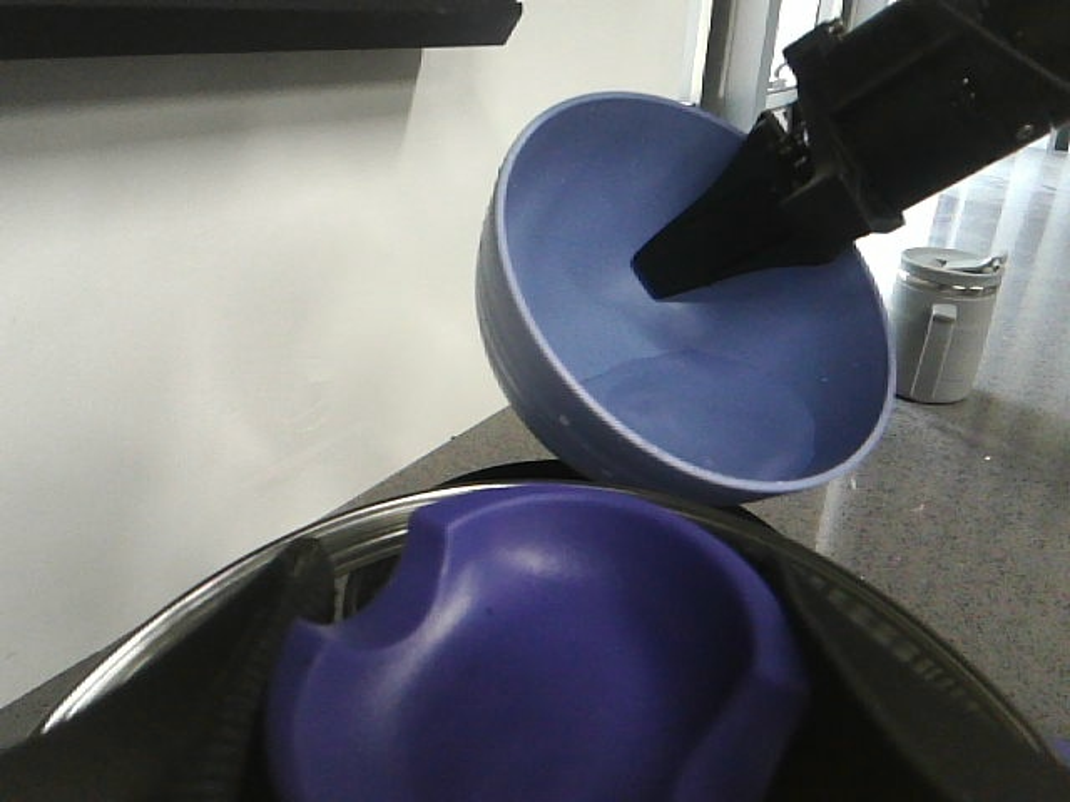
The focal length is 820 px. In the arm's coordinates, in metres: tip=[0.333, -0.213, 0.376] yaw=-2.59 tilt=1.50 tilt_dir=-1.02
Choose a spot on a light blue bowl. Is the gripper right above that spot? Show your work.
Light blue bowl: pixel (738, 391)
Where the gripper would land: (533, 601)
Offset right in the image ~ 0.079 m
Offset up in the image ~ 0.185 m
Image right, in the arm's axes = (cos(yaw), sin(yaw)) = (cos(-2.59), sin(-2.59)) = (-0.852, -0.524)
Image up, in the arm's axes = (-sin(yaw), cos(yaw)) = (0.524, -0.852)
Move = offset right * image right + offset up * image up = 0.079 * (-0.852, -0.524) + 0.185 * (0.524, -0.852) = (0.030, -0.199) m
Goal = tip + move = (0.333, -0.213) + (0.030, -0.199) = (0.363, -0.412) m
Distance to move = sqrt(0.030**2 + (-0.199)**2) = 0.201 m
Lined up (within 0.02 m)? 0.201 >= 0.02, so no
